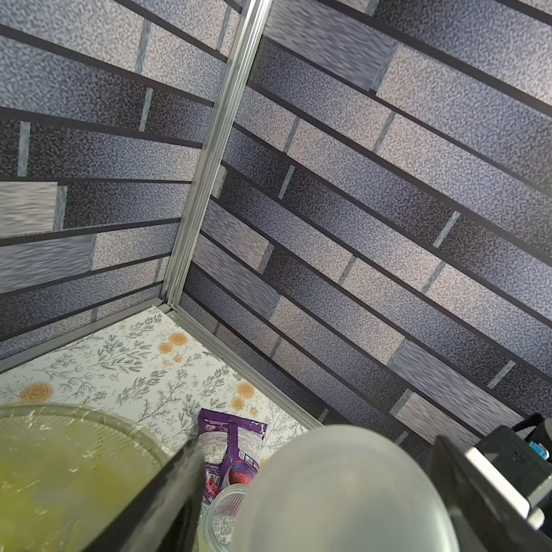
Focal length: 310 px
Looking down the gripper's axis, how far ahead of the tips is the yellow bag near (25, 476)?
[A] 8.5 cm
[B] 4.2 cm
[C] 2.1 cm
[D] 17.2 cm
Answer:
[A]
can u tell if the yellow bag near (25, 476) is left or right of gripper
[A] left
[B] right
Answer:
[A]
